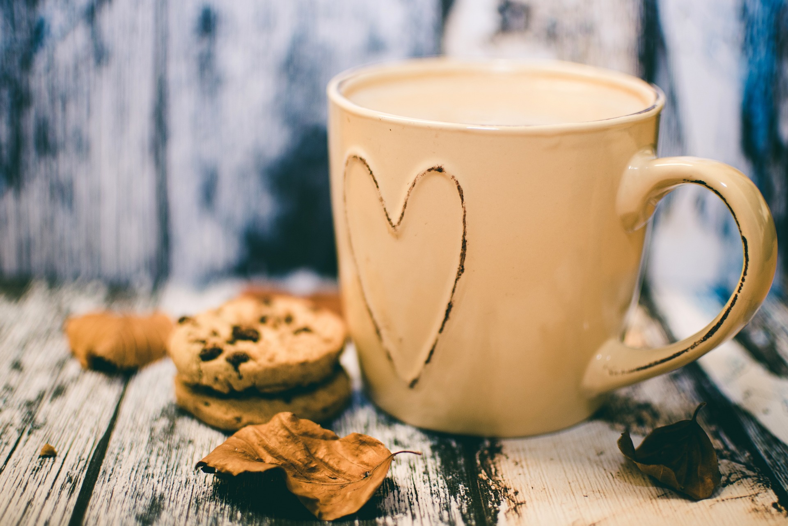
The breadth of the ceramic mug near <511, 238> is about 12cm.
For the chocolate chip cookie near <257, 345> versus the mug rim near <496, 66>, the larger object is the mug rim.
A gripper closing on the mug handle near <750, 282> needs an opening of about 4cm.
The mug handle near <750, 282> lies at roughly 24cm from the camera.
